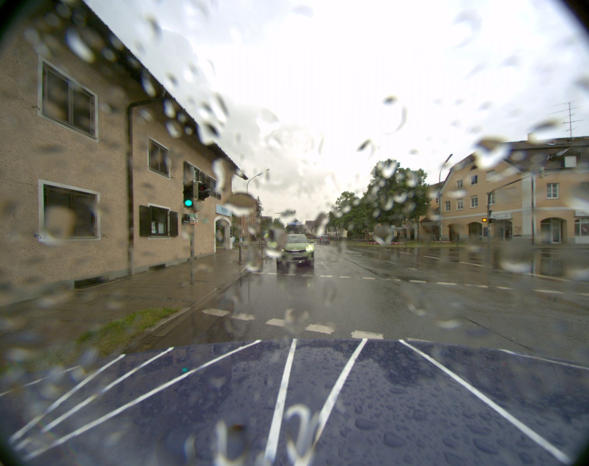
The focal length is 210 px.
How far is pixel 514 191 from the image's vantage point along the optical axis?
2404cm

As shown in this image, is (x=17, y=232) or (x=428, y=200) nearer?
(x=17, y=232)

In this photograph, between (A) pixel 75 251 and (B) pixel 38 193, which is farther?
(A) pixel 75 251

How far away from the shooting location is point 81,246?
5621 millimetres

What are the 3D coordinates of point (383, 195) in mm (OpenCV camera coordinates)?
(13565, -6114, 32088)

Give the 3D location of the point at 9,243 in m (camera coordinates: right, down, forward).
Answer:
(-5.92, 0.17, 4.28)

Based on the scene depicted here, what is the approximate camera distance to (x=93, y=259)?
5.96m

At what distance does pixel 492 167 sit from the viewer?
1027 inches

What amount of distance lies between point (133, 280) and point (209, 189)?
7.75 meters

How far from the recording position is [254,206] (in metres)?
66.6

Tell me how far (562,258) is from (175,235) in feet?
120

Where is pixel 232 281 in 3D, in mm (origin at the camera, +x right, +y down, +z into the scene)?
(-2269, 1661, 7437)

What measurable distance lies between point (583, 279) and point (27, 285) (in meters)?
40.0

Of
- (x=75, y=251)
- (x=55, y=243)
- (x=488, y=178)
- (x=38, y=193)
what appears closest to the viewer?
(x=38, y=193)

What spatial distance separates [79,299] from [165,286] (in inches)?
72.9

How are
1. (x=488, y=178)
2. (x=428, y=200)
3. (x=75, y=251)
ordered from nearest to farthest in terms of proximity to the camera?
(x=75, y=251) → (x=488, y=178) → (x=428, y=200)

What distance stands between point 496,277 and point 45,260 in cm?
3723

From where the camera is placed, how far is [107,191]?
6.43m

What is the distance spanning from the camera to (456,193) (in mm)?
31521

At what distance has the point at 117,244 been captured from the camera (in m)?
6.76

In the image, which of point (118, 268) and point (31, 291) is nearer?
point (31, 291)

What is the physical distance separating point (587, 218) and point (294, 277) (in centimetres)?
3369

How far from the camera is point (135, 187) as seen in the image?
752cm
